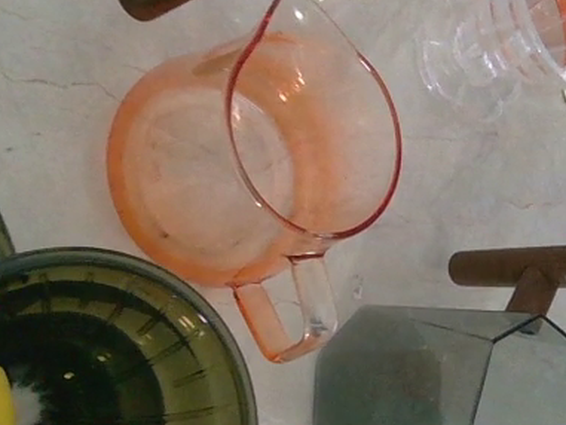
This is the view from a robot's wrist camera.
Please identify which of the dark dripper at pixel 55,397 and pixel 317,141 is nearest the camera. The dark dripper at pixel 55,397 is closer to the camera.
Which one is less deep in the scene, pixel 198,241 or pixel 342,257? That's pixel 198,241.
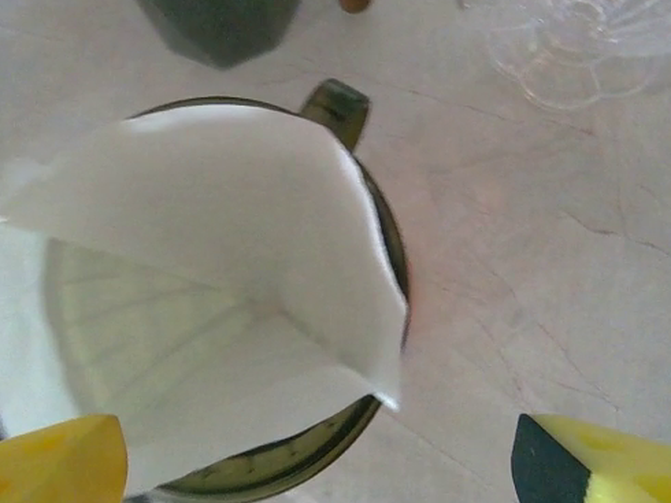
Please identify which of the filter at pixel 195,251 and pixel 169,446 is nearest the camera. Pixel 169,446 is closer to the camera.
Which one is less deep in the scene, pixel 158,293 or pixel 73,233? That's pixel 73,233.
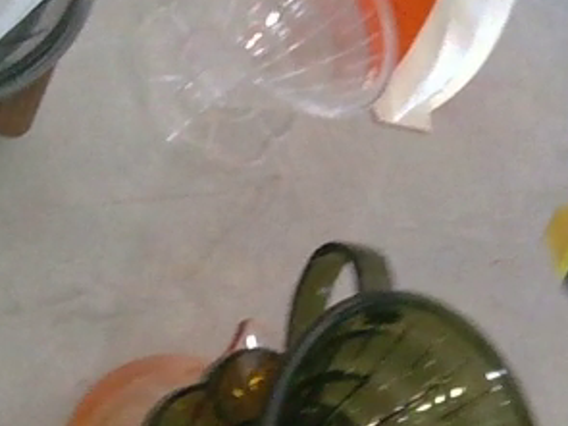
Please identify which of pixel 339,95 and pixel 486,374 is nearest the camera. Pixel 486,374 is closer to the camera.
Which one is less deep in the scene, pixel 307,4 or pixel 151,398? That's pixel 151,398.
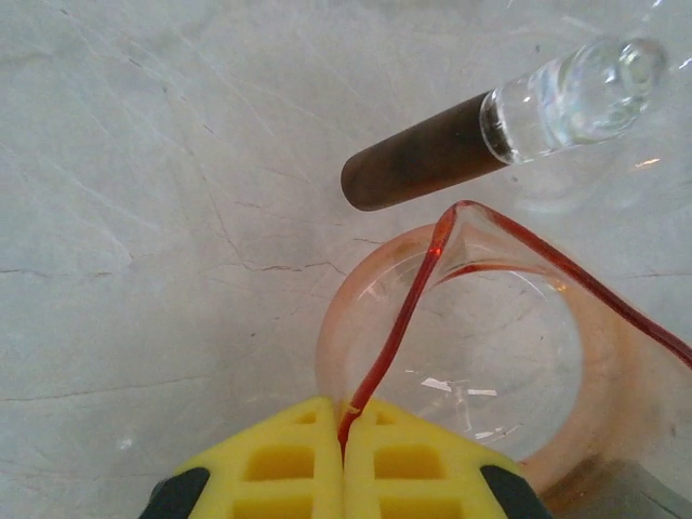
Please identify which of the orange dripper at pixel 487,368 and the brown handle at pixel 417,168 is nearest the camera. The brown handle is closer to the camera.
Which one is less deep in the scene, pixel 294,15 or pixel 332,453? That's pixel 332,453.
